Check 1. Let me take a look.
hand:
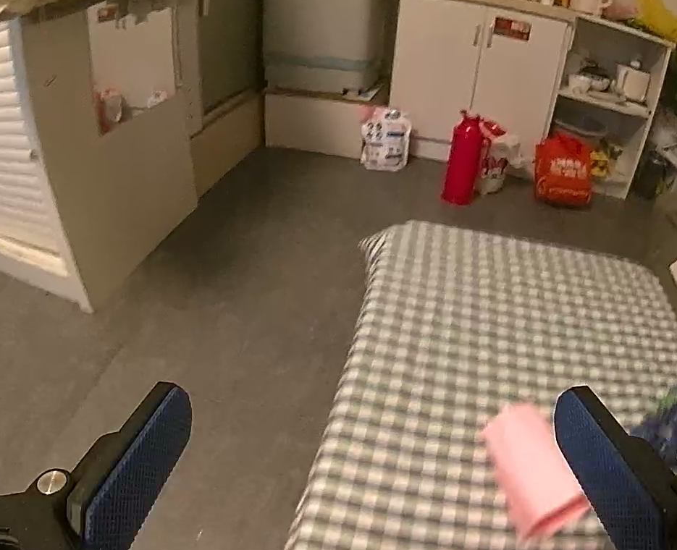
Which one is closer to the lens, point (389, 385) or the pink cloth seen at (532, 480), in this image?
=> The pink cloth seen at (532, 480).
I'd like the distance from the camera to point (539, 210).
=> ~168 centimeters.
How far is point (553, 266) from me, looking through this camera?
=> ~54 centimeters.
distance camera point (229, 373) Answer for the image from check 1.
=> ~102 centimeters.
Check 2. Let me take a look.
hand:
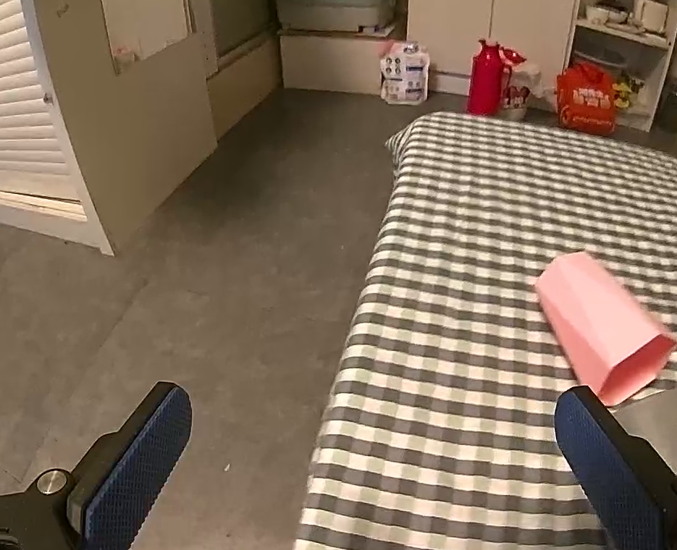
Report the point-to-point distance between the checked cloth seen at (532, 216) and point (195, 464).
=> ~70 centimeters.
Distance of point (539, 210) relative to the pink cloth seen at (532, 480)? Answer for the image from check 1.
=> ~162 centimeters.
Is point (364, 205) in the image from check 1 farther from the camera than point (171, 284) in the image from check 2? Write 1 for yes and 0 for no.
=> 1
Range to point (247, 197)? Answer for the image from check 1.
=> ~166 centimeters.
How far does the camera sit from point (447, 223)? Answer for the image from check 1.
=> ~157 centimeters.
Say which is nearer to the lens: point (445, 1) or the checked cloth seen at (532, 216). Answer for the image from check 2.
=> The checked cloth seen at (532, 216).
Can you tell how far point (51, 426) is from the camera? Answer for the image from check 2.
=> ~78 centimeters.
